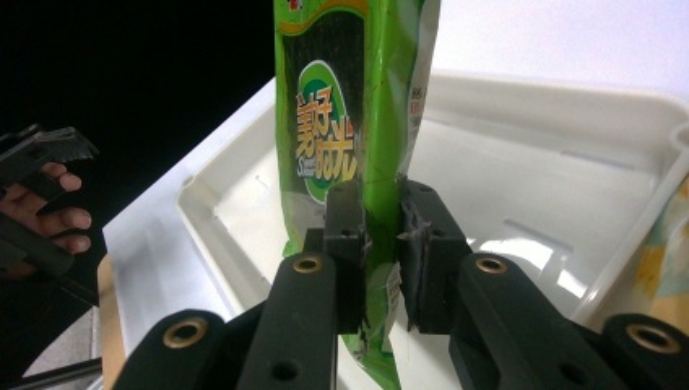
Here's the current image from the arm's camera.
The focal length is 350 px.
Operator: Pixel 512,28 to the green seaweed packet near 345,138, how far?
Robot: roughly 27.1 cm
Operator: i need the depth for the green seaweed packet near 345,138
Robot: roughly 11.6 cm
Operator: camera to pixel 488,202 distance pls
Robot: roughly 20.4 cm
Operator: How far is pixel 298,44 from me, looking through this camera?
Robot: roughly 12.1 cm
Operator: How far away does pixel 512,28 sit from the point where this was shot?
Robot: roughly 30.6 cm
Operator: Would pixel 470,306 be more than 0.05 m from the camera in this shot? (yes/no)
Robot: yes
